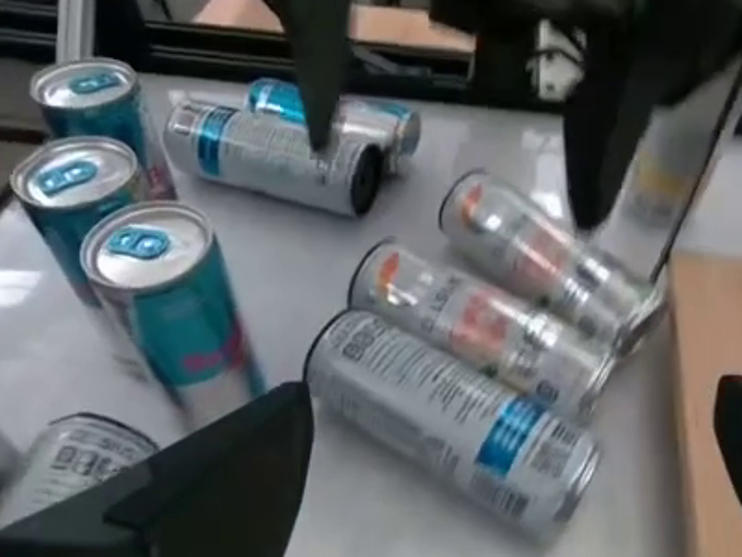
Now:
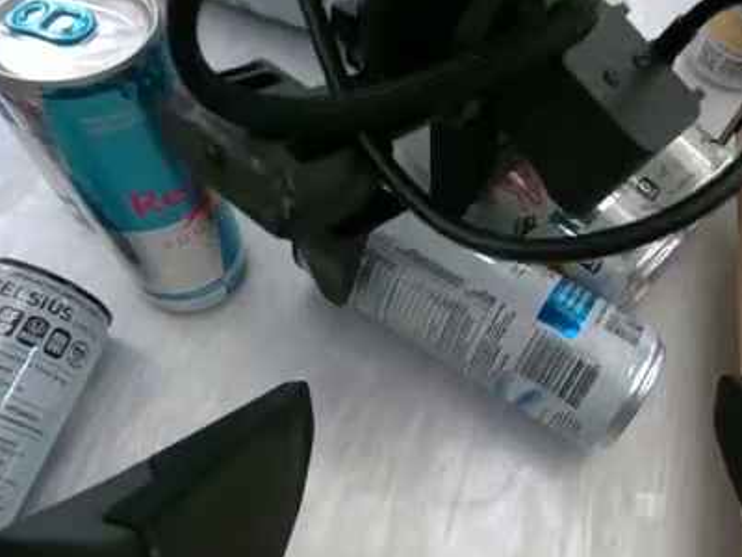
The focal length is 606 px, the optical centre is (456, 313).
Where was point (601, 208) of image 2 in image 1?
[554, 339]
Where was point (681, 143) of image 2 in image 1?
[618, 281]
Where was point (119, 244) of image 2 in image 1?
[171, 395]
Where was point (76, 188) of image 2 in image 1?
[145, 356]
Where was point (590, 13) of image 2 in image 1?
moved
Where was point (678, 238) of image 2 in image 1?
[619, 358]
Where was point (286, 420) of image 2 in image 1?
on the gripper
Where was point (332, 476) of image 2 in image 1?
out of view
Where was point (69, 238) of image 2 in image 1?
[122, 392]
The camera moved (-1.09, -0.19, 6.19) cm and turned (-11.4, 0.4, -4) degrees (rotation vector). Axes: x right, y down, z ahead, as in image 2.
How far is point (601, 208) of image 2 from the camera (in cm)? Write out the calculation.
Same point in image 1: (554, 339)
Lens distortion: small
Without the rotation = (554, 339) rotated by (11.4, -0.4, 4) degrees = (553, 225)
Parallax in x = 553 - 601 = -48 px
Pixels from centre = 553 - 456 = 97 px
Depth = (focal length × move right - pixels from centre × move ahead) / parallax = (606 × (-1.09) - 97 × 6.19) / (-48) = (-660.54 - 600.43) / (-48) = -1260.97 / (-48) = 26.3 cm
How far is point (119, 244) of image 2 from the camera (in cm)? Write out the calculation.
Same point in image 1: (171, 395)
Lens distortion: small
Without the rotation = (171, 395) rotated by (11.4, -0.4, 4) degrees = (166, 254)
Parallax in x = 166 - 119 = 47 px
Pixels from centre = 166 - 456 = -290 px
Depth = (focal length × move right - pixels from centre × move ahead) / parallax = (606 × (-1.09) - (-290) × 6.19) / 47 = (-660.54 - (-1795.1)) / 47 = 1134.56 / 47 = 24.1 cm
